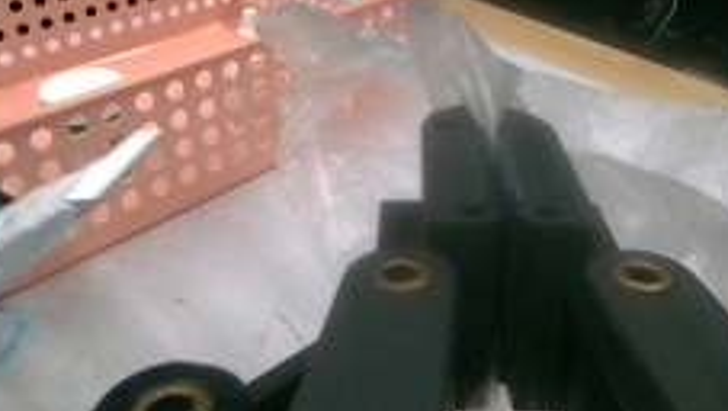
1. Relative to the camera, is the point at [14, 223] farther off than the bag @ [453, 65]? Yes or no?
yes
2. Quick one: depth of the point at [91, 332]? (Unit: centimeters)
Around 29.8 cm.
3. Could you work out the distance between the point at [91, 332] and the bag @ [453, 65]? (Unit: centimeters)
Around 22.3 cm, point to point.
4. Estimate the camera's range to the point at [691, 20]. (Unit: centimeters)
Close to 184.7 cm.
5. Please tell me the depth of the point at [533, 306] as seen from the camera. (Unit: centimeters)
Roughly 8.0 cm from the viewpoint.
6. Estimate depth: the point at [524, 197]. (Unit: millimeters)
The point at [524, 197] sits about 84 mm away.
